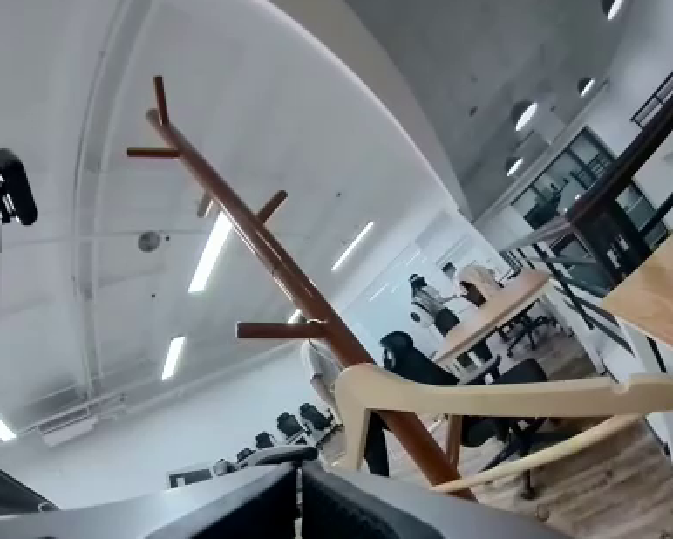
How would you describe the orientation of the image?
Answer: Strongly tilted
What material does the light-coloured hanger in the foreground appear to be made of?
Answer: The hanger appears to be made of wood.
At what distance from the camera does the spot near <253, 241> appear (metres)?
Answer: 0.33 meters
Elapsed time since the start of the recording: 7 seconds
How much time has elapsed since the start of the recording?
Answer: The elapsed time is 7 seconds.
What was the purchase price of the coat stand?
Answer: The photo cannot show its price.
